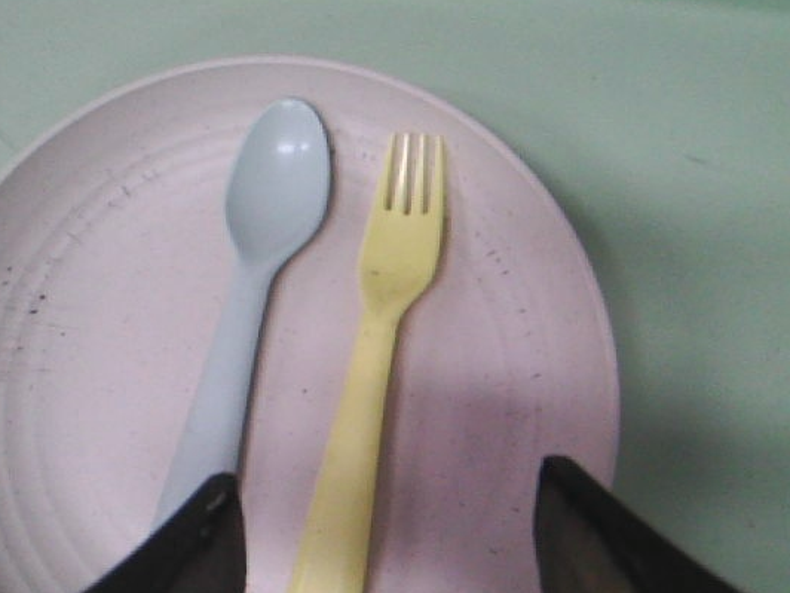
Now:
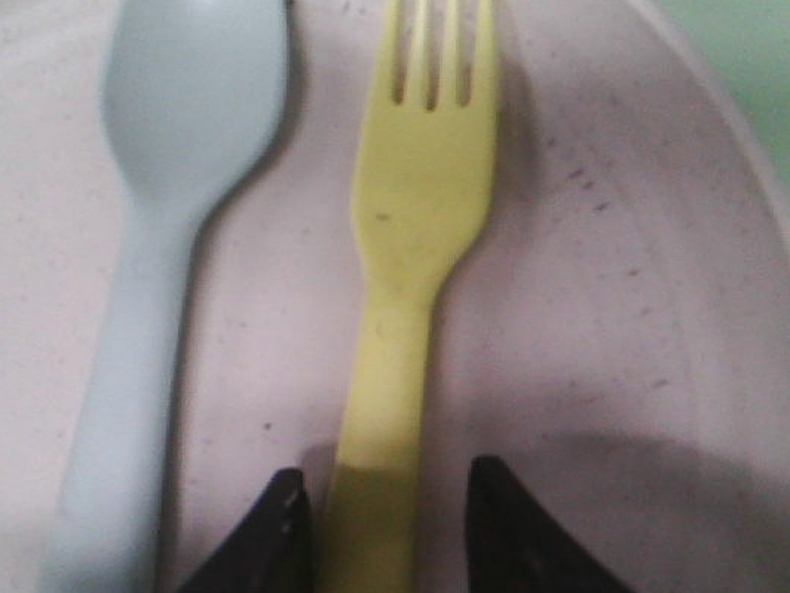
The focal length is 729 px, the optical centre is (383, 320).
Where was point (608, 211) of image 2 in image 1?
[509, 275]
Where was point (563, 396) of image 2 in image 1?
[480, 382]
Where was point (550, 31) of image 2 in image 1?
[475, 174]
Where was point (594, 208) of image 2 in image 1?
[500, 273]
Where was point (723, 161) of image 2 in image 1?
[562, 248]
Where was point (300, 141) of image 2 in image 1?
[333, 229]
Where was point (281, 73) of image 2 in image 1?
[324, 191]
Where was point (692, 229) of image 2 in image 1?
[550, 286]
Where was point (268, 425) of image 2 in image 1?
[305, 390]
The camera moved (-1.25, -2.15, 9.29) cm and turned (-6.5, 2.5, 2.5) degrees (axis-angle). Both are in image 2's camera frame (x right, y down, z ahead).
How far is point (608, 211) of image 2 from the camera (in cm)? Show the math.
In image 1: (509, 275)
Lens distortion: small
With the camera's turn undone = (509, 275) rotated by (6.5, -2.5, -2.5) degrees = (474, 187)
Shift in x = 474 − 608 = -134 px
Pixels from centre = 474 − 383 = 91 px
Depth = (focal length × move right − pixels from centre × move ahead) ÷ shift = (729 × (-1.25) − 91 × 9.29) ÷ (-134) = (-911.25 − 845.39) ÷ (-134) = -1756.64 ÷ (-134) = 13.1 cm
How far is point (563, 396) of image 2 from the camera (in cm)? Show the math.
In image 1: (480, 382)
Lens distortion: small
With the camera's turn undone = (480, 382) rotated by (6.5, -2.5, -2.5) degrees = (448, 295)
Shift in x = 448 − 563 = -115 px
Pixels from centre = 448 − 383 = 65 px
Depth = (focal length × move right − pixels from centre × move ahead) ÷ shift = (729 × (-1.25) − 65 × 9.29) ÷ (-115) = (-911.25 − 603.85) ÷ (-115) = -1515.1 ÷ (-115) = 13.2 cm
